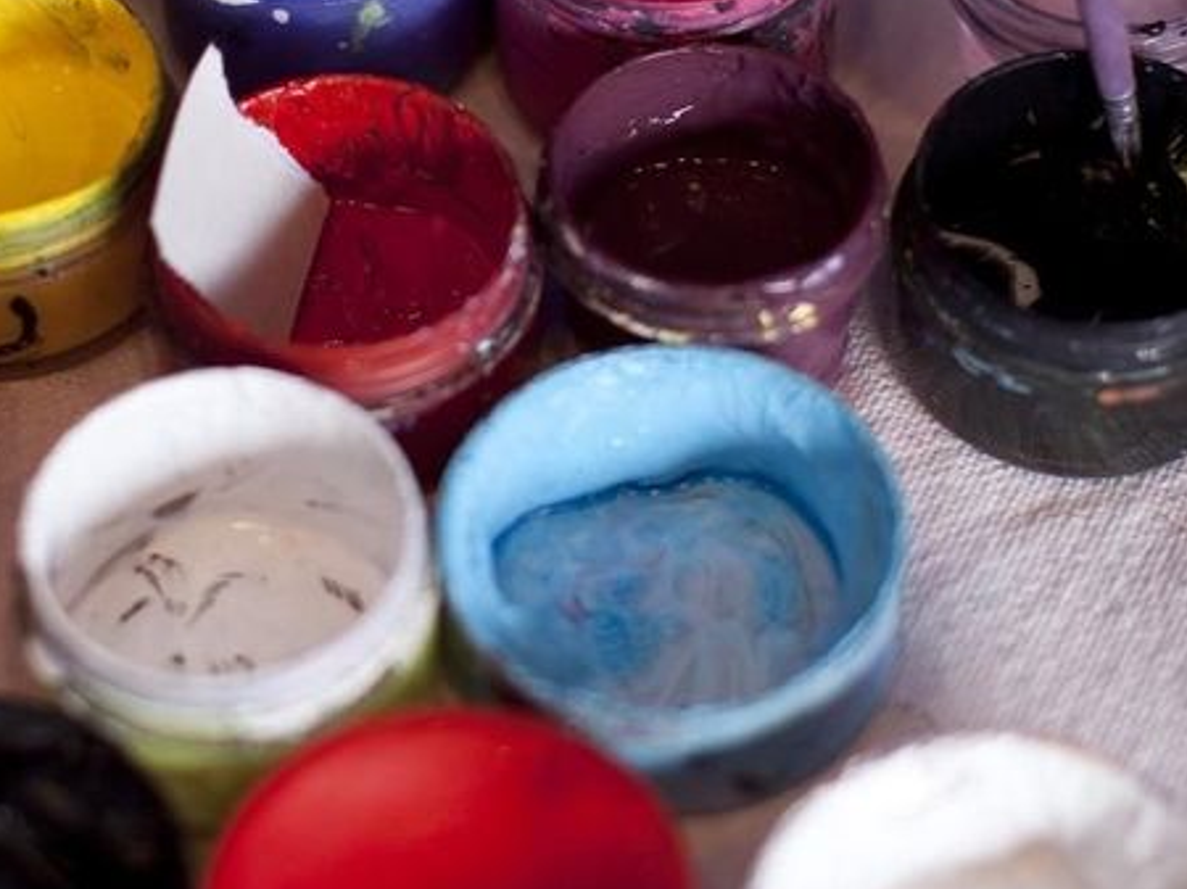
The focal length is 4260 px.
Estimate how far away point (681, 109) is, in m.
0.393
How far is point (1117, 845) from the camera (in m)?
0.346
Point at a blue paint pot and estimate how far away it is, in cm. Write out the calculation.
Position in the image: (681, 565)
Edges: (465, 439), (882, 687)
Size in the image = √((882 - 465)² + (687 - 439)²) = 485 px
True size ≈ 4.2 cm
Depth = focal length · true size / size in the image = 4260 · 4.2 / 485 = 36.9 cm
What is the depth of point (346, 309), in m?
0.394
